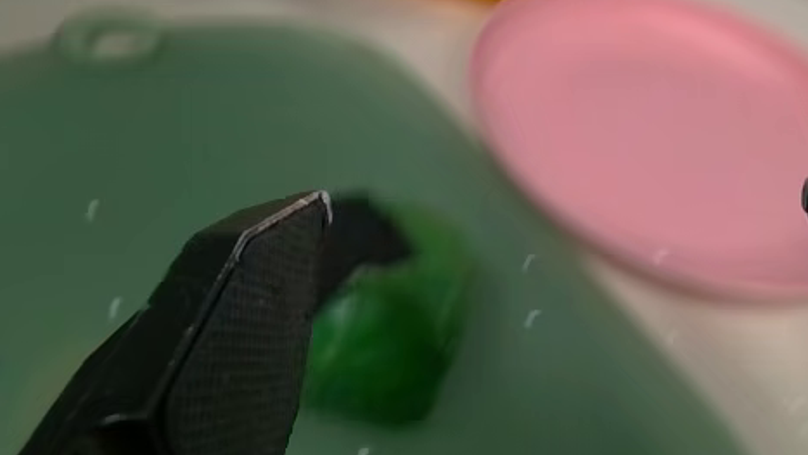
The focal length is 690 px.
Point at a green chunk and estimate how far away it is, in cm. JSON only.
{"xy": [386, 336], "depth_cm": 16.0}
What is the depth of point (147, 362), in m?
0.060
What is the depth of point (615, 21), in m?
0.358
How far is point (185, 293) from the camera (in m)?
0.068
